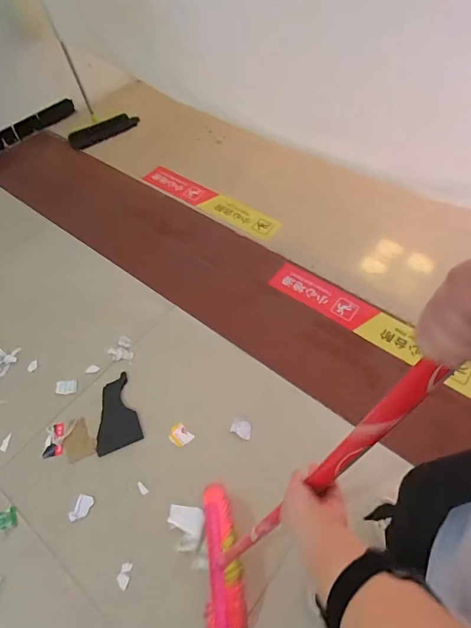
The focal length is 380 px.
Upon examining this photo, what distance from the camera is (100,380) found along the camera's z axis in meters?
1.281

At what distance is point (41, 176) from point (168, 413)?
1518 millimetres

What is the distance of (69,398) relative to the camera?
1.231 metres

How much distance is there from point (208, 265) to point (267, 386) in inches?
23.47

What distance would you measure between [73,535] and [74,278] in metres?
0.814

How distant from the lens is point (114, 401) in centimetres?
122.2

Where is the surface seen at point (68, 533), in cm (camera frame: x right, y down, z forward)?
(-44.6, 58.4, 100.9)

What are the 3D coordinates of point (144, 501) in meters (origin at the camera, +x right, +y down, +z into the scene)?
(-0.254, 0.524, 1.054)

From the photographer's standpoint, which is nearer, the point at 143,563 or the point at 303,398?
the point at 143,563

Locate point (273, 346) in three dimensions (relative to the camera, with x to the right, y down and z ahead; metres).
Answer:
(0.133, 0.113, 1.325)

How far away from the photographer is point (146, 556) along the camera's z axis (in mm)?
989

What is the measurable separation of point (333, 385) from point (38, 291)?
42.42 inches

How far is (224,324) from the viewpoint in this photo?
136.4 centimetres

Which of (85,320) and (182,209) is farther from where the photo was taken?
(182,209)

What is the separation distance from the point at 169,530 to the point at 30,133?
2396 millimetres

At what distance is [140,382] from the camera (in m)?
1.252

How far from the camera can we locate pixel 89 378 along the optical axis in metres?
1.290

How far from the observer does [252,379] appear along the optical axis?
1.263m

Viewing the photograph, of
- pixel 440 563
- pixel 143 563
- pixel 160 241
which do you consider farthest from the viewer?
pixel 160 241

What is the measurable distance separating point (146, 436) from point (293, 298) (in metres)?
0.695

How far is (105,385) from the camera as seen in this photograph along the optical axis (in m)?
1.264

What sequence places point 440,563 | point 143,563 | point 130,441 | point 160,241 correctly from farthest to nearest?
point 160,241
point 130,441
point 143,563
point 440,563

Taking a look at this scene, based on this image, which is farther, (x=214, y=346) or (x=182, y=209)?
(x=182, y=209)
